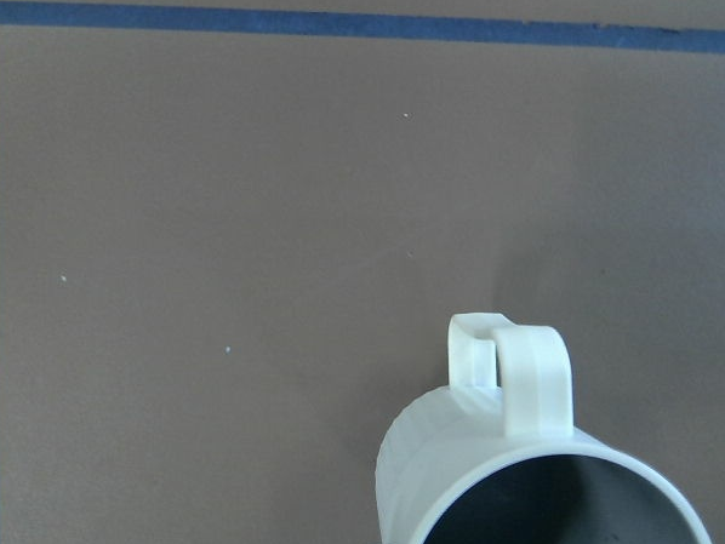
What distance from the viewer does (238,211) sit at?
0.811ft

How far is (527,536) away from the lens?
0.730 feet

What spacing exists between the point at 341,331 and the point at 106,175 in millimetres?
123

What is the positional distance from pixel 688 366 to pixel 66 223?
284mm

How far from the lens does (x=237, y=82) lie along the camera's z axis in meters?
0.244

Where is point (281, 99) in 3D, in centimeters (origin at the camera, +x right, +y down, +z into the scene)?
(-3.5, -7.4, 24.5)

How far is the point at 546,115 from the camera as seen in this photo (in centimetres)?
24.6

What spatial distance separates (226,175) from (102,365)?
101 millimetres

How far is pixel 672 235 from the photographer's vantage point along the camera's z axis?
0.821ft

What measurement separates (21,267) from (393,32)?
192 millimetres

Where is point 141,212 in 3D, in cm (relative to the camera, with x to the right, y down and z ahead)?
(-9.7, -2.6, 24.7)

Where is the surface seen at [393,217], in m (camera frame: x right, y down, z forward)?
(0.014, -0.024, 0.248)

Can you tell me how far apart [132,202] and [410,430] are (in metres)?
0.153

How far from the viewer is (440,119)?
0.807ft

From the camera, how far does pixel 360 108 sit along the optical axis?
0.805 ft

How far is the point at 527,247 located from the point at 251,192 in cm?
12.4

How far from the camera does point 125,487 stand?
25.4 cm

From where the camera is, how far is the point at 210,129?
245mm
